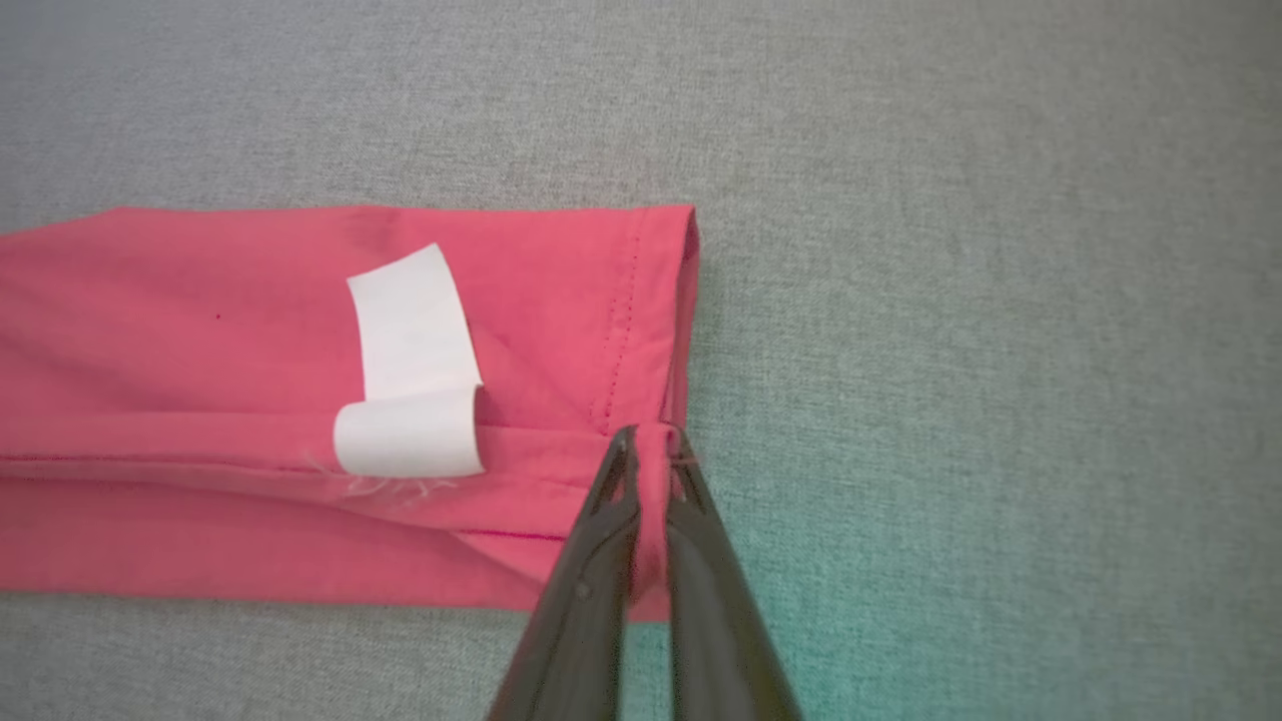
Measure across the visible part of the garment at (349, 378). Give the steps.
Actual size ≈ 11.1 cm
Edges: (349, 208), (349, 602)
Size in the image = 602 - 208 = 394 px
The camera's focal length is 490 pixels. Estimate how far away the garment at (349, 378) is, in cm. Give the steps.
Distance from the camera = focal length × actual size / size in the image = 490 × 11.1 / 394 = 13.8 cm
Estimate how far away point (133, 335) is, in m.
0.136
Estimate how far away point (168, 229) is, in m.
0.145
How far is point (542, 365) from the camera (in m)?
0.130
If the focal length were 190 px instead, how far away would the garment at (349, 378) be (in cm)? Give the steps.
Distance from the camera = focal length × actual size / size in the image = 190 × 11.1 / 394 = 5.4 cm
